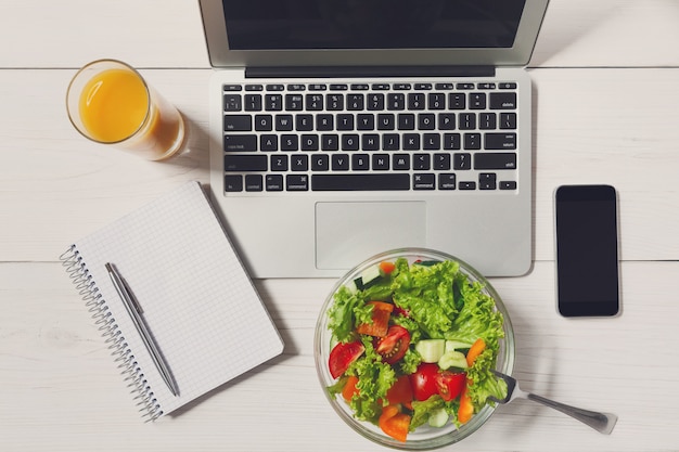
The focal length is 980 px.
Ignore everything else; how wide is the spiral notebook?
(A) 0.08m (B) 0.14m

(B) 0.14m

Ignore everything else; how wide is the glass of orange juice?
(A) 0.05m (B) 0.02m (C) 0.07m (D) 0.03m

(C) 0.07m

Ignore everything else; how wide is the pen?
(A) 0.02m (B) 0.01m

(B) 0.01m

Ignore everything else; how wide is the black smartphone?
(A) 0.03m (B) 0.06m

(B) 0.06m

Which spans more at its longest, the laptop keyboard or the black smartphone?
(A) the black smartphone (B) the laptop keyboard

(B) the laptop keyboard

